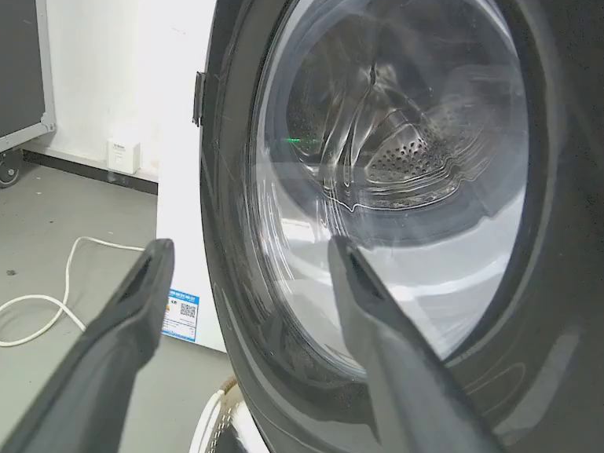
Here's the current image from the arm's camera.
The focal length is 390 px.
Give the 3D distance separating the spot at (23, 85) and the spot at (61, 202). Report lengths in inches. Answer: approximately 13.1 inches
Please estimate how far the spot at (124, 100) lies from the spot at (46, 51). Report lengths in inches. Answer: approximately 10.0 inches
Estimate the distance from the camera to the spot at (23, 85). Report lengths in inches. Answer: approximately 37.2 inches
Could you figure out which of the spot at (178, 118) and the spot at (148, 71) is farther away? Answer: the spot at (148, 71)
What's the distance to the spot at (124, 100) from the camera position, in inches? Answer: approximately 41.5 inches
Let me know the depth of the spot at (61, 202). Report lengths in inches. Answer: approximately 40.5 inches
